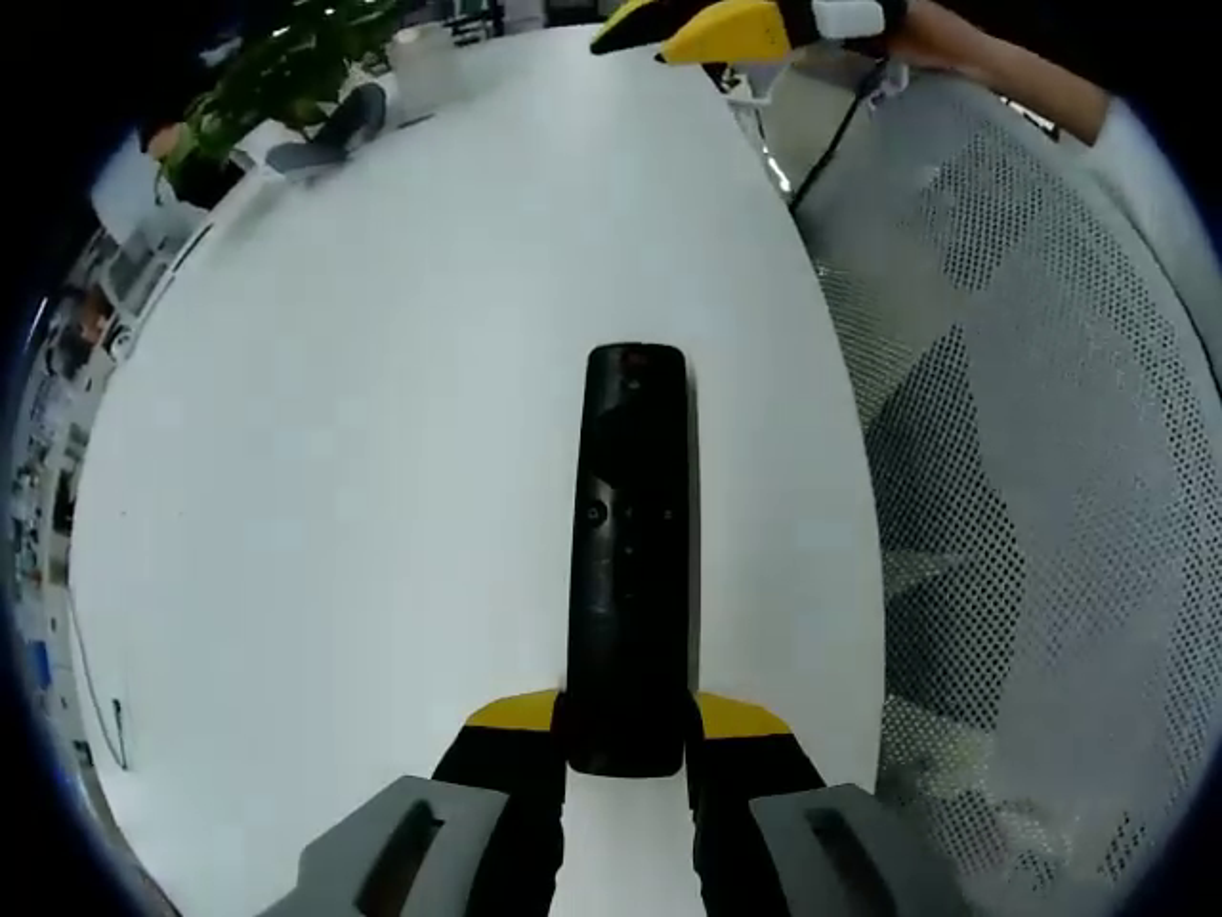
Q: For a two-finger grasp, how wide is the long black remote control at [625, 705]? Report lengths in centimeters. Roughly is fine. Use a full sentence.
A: The long black remote control at [625, 705] is roughly 3 centimeters across.
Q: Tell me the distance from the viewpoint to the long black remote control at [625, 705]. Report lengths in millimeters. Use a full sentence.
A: The distance from the camera to the long black remote control at [625, 705] is 104 millimeters.
